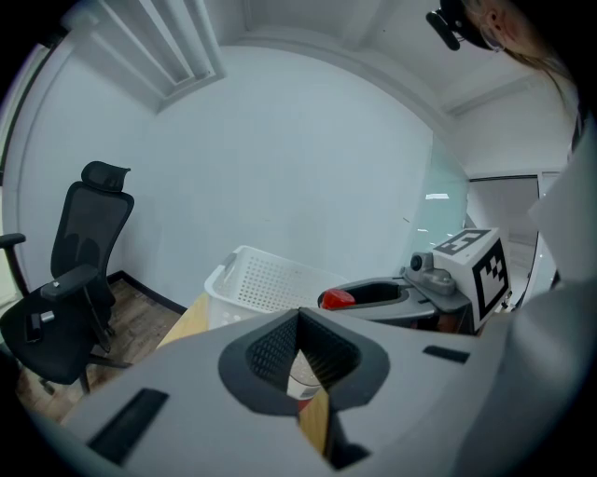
(1) Figure out whether the perforated white basket at (x=260, y=279) or point (x=312, y=161) is nearer the camera.
Solution: The perforated white basket at (x=260, y=279) is the nearer one.
(2) camera to point (x=294, y=252) distance pls
Use centimeters.
Solution: It's 96.7 cm away.
(3) farther from camera: point (x=411, y=278) than point (x=226, y=220)?
Solution: No
(4) Give the depth of point (x=296, y=198) relative to the camera. Use centimeters.
Solution: 91.0 cm.
(5) Report the depth value at point (x=375, y=146). Use centimeters.
Solution: Maybe 90.9 cm.
(6) Camera-to-point (x=260, y=289) range, in centimeters?
Solution: It's 43.3 cm away.
(7) Estimate the distance that separates point (x=294, y=252) and the perforated white basket at (x=260, y=279). Use centimeters.
Solution: About 54.7 cm apart.
